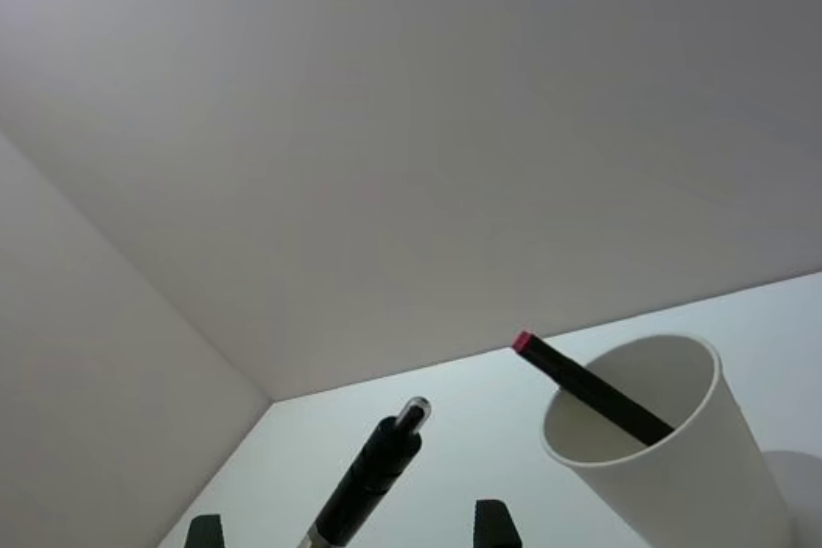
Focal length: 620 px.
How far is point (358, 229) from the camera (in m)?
0.641
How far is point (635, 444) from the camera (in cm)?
33.1
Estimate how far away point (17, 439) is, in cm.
81.6
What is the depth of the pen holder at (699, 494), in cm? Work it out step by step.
True span: about 7.6 cm
Edge pixels: (628, 524), (737, 404)
Span in pixels = sqrt((737 - 628)^2 + (524 - 404)^2) = 162 px
Depth = focal length * true span / span in pixels = 620 * 7.6 / 162 = 29.1 cm
